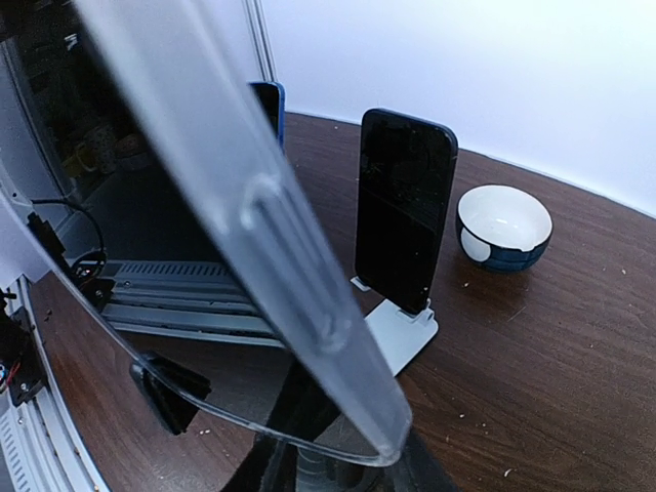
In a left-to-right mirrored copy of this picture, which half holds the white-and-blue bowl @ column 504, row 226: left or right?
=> left
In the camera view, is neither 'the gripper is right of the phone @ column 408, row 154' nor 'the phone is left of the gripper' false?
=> no
